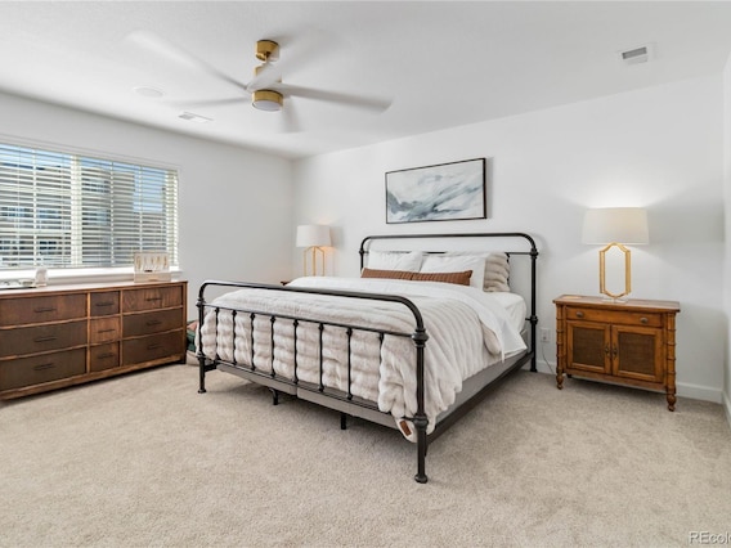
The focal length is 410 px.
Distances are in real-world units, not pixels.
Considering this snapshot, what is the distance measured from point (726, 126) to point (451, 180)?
220 centimetres

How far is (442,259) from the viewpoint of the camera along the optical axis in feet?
13.4

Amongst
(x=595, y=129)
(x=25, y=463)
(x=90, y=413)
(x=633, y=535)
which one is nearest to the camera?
(x=633, y=535)

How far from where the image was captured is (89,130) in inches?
151

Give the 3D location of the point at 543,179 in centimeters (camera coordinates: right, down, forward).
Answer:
(167, -89, 386)

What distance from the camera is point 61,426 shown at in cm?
265

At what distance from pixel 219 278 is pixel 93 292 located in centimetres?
173

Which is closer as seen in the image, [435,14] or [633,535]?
[633,535]

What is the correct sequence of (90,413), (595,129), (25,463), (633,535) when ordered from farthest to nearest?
(595,129)
(90,413)
(25,463)
(633,535)

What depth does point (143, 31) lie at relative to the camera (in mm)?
2386

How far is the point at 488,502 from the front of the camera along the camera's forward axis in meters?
1.85

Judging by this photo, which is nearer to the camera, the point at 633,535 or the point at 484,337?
the point at 633,535

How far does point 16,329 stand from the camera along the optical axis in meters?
3.06

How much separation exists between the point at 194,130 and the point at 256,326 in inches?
105

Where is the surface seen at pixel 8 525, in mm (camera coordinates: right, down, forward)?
(-1492, 1050, 1688)

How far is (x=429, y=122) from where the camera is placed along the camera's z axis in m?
4.20

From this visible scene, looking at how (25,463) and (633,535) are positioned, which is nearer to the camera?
(633,535)

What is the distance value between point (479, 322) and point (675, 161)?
83.2 inches

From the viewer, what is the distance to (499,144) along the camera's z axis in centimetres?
409

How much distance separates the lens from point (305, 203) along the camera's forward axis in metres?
5.81

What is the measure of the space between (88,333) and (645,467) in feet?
13.4

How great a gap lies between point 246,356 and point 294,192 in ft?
11.3

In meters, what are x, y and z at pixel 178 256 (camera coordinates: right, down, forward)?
(-2.13, -0.20, 4.62)
